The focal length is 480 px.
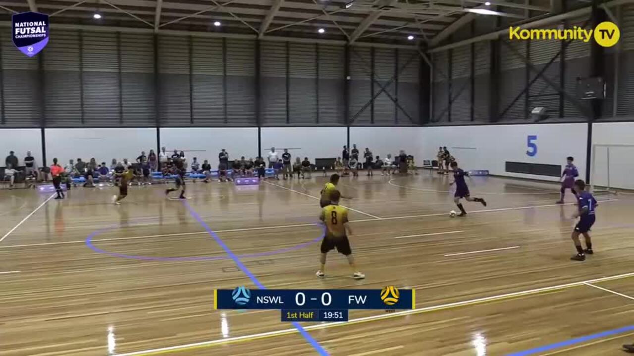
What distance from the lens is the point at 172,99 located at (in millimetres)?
29109

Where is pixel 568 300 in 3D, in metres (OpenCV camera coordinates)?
(3.65, 1.78, 6.99)

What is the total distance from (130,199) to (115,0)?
12.2 m

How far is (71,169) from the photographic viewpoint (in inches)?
996

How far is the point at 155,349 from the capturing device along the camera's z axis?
17.7 ft

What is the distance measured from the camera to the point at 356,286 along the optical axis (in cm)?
772

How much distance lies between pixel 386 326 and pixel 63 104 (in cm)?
2655

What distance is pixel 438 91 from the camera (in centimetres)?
3388

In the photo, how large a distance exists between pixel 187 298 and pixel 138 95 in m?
23.9

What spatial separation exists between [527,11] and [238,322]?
84.5 ft

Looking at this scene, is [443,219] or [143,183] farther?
[143,183]

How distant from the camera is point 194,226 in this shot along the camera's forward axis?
1296 cm

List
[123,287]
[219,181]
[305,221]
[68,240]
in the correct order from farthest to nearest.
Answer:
[219,181], [305,221], [68,240], [123,287]

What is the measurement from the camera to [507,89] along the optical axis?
2833cm

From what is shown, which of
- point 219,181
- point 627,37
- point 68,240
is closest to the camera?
point 68,240

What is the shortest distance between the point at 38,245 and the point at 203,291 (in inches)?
218

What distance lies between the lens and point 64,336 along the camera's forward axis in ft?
19.0

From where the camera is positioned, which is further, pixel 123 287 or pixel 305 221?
pixel 305 221

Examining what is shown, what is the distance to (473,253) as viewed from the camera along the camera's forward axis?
32.3 ft

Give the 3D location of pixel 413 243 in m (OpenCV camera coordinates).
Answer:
(2.18, 1.47, 10.88)

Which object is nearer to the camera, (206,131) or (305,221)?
(305,221)

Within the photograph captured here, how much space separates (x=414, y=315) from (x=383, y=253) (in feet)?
11.5

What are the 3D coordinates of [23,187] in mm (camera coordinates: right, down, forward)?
(-14360, 473, 23609)
